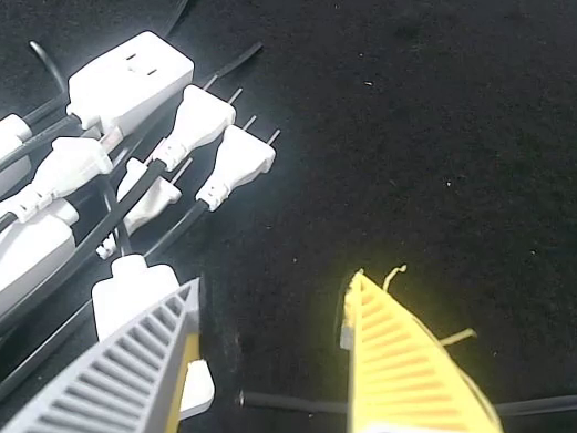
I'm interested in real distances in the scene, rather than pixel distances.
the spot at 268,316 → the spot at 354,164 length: 8.8cm
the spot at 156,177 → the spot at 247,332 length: 6.9cm
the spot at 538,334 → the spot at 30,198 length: 20.2cm
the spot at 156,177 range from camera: 19.1cm
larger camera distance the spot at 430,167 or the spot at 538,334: the spot at 430,167
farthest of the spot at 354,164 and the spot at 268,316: the spot at 354,164
